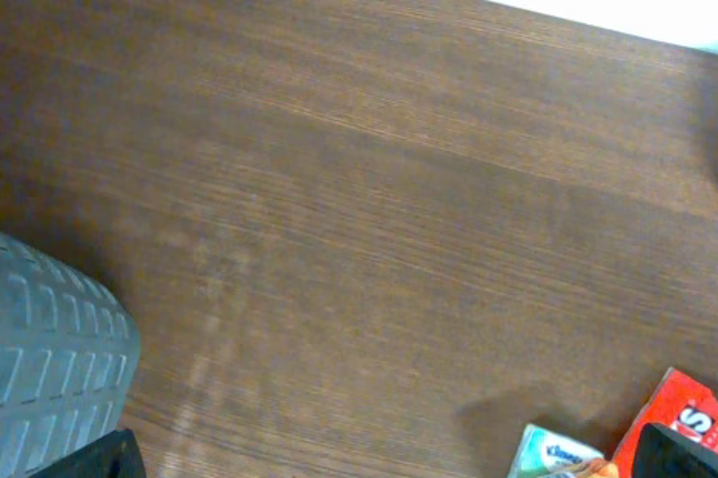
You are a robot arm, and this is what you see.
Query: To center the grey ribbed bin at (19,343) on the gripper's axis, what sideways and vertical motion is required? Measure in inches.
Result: Left 7 inches and down 2 inches.
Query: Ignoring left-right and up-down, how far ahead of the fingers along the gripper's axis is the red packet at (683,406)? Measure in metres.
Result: 0.22 metres.
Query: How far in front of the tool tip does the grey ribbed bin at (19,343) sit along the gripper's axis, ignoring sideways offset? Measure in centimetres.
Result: 12 centimetres.
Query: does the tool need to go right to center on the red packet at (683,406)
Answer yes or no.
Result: Yes.
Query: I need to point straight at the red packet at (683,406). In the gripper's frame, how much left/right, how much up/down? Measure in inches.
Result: Right 8 inches and down 7 inches.
